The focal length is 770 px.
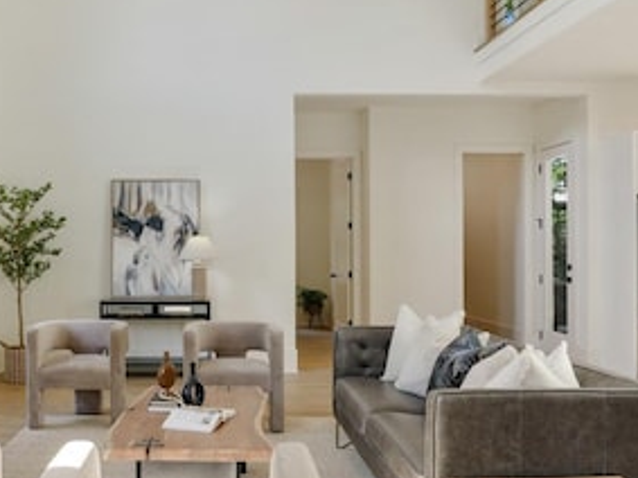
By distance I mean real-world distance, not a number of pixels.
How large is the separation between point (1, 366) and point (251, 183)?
2.99 meters

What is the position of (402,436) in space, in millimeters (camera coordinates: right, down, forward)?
(332, 814, 3260)

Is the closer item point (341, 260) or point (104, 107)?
point (104, 107)

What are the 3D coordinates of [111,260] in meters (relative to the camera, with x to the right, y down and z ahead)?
(-2.05, 0.21, 7.39)

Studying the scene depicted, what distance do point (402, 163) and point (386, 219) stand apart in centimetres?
64

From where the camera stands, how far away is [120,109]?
740 cm

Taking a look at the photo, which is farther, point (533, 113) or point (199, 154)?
point (533, 113)

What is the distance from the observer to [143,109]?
742 centimetres

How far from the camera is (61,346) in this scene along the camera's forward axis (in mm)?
5425

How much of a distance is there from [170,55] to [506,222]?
15.0ft

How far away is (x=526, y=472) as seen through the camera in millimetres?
2664

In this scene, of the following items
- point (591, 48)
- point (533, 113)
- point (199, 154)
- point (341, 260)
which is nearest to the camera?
point (591, 48)

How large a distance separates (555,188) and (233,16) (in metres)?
3.74

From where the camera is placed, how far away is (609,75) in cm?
743

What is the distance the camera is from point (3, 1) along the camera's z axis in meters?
7.24

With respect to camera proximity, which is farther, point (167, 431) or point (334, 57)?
point (334, 57)

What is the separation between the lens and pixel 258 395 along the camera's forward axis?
407 cm

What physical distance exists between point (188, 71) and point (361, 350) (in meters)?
3.85

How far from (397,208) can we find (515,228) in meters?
1.63

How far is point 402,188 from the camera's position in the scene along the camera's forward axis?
8.56 m

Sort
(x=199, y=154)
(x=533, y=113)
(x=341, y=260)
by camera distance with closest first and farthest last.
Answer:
1. (x=199, y=154)
2. (x=533, y=113)
3. (x=341, y=260)

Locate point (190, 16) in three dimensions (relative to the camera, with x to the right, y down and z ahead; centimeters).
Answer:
(-127, -218, 745)

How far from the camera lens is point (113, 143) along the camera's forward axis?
740 centimetres
